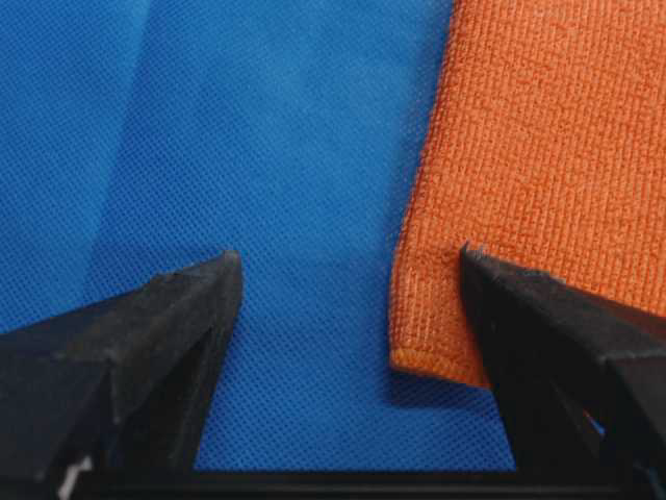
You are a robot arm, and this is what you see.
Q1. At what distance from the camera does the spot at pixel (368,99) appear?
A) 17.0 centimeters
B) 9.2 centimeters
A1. A

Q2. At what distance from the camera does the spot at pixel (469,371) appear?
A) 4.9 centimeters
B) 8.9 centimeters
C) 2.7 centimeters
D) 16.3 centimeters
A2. D

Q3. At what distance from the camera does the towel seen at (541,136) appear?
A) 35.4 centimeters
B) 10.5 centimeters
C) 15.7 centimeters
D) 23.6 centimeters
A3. C

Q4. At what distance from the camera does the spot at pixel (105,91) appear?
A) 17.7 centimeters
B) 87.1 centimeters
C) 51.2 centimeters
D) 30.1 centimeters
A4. A

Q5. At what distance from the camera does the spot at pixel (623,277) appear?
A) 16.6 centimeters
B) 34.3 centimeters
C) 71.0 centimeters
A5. A

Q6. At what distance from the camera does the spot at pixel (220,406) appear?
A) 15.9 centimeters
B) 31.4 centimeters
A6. A

